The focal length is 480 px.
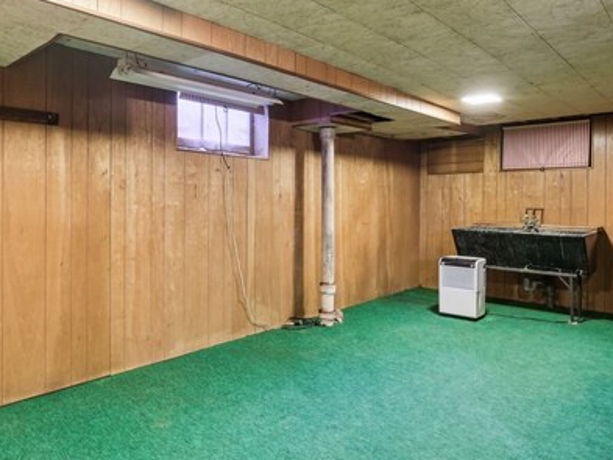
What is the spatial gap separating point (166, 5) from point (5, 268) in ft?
6.18

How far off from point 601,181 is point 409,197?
87.1 inches

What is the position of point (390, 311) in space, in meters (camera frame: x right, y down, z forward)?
(0.94, 0.90, 5.63)

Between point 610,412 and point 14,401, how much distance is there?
3616 millimetres

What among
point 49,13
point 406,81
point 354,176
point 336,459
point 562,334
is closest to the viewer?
point 49,13

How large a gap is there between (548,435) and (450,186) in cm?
437

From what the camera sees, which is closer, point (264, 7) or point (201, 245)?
point (264, 7)

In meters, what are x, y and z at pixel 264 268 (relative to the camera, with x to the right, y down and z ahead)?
(-0.42, 0.37, 4.66)

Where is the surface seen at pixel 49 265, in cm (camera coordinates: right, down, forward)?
(-168, 23, 304)

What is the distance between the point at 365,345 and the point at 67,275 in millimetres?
2510

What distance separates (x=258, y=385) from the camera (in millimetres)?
3322

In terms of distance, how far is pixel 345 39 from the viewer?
2786 millimetres

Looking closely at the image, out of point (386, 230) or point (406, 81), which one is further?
point (386, 230)

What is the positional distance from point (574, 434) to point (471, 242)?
3.11 metres

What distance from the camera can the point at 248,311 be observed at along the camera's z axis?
178 inches

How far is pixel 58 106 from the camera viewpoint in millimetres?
2998

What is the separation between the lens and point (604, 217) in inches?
223

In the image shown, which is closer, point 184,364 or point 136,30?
point 136,30

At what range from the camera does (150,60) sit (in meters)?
3.09

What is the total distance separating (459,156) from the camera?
21.8ft

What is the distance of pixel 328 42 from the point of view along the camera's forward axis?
2839 millimetres

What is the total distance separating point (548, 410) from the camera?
10.1 feet

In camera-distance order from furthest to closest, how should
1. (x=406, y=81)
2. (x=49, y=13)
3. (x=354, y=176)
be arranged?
1. (x=354, y=176)
2. (x=406, y=81)
3. (x=49, y=13)
